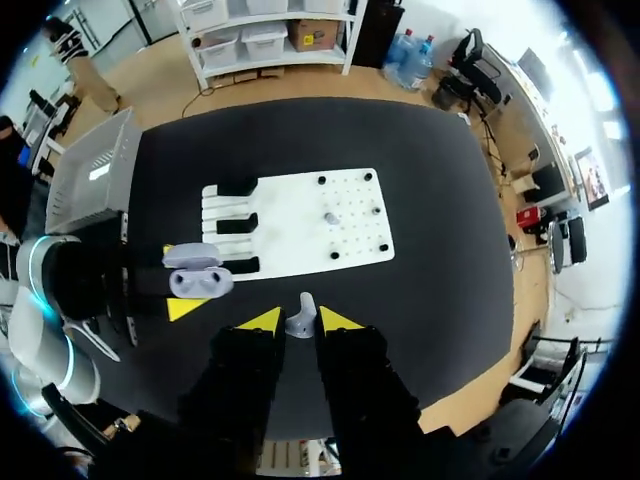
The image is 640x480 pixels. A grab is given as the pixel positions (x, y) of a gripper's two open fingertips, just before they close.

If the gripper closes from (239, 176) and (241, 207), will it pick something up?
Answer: Yes

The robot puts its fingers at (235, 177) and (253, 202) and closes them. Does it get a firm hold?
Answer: Yes

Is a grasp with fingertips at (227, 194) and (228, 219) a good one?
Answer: No

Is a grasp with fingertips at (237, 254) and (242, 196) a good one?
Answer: No

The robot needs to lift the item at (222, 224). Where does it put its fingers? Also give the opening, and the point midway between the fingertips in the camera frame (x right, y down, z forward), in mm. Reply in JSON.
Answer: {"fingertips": [[239, 214], [241, 241]], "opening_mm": 41, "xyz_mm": [-100, -8, 303]}

